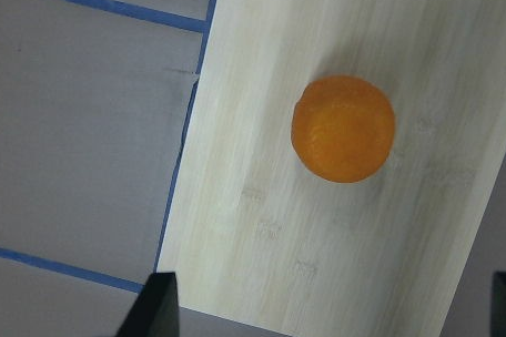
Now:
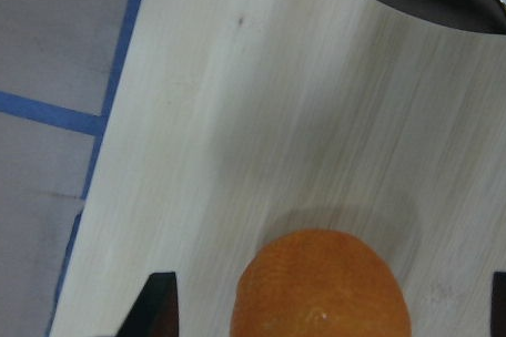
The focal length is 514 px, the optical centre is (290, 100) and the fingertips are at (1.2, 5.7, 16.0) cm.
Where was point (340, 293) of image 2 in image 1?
[350, 92]
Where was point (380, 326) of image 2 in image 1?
[373, 108]
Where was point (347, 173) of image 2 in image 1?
[358, 45]
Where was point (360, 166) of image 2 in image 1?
[365, 41]
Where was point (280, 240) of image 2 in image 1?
[318, 80]
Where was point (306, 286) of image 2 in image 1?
[332, 90]
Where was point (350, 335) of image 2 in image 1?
[355, 112]
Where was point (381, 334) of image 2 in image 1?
[373, 112]
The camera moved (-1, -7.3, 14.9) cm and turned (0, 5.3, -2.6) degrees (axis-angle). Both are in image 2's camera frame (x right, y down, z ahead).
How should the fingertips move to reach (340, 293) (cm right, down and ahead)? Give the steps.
Same point in image 1: (350, 92)
Lens distortion: small
With the camera's turn undone = (350, 92) rotated by (0, -5.3, 2.6) degrees = (303, 94)
Shift in y = 94 − 293 = -199 px
Pixels from centre = 94 − 100 = -6 px
Depth = (focal length × move down − pixels from centre × move ahead) ÷ shift = (514 × (-7.3) − (-6) × 14.9) ÷ (-199) = (-3752.2 − (-89.4)) ÷ (-199) = -3662.8 ÷ (-199) = 18.4 cm
Right of the camera = (x − centre x) × depth ÷ focal length = (340 − 290) × 18.4 ÷ 514 = 1.8 cm
Down from the camera = (y − centre y) × depth ÷ focal length = (293 − 100) × 18.4 ÷ 514 = 6.9 cm
From the fingertips = (right, down, depth) − fingertips = (1.8, 6.9, 18.4) − (1.2, 5.7, 16.0) = (0.6, 1.2, 2.4) cm
Would closing now pinch that exact spot? no
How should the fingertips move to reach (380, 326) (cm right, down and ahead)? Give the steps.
Same point in image 1: (373, 108)
Lens distortion: small
With the camera's turn undone = (373, 108) rotated by (0, -5.3, 2.6) degrees = (324, 111)
Shift in y = 111 − 326 = -215 px
Pixels from centre = 111 − 100 = 11 px
Depth = (focal length × move down − pixels from centre × move ahead) ÷ shift = (514 × (-7.3) − 11 × 14.9) ÷ (-215) = (-3752.2 − 163.9) ÷ (-215) = -3916.1 ÷ (-215) = 18.2 cm
Right of the camera = (x − centre x) × depth ÷ focal length = (380 − 290) × 18.2 ÷ 514 = 3.2 cm
Down from the camera = (y − centre y) × depth ÷ focal length = (326 − 100) × 18.2 ÷ 514 = 8.0 cm
From the fingertips = (right, down, depth) − fingertips = (3.2, 8.0, 18.2) − (1.2, 5.7, 16.0) = (2.0, 2.3, 2.2) cm
Would closing now pinch that exact spot? no
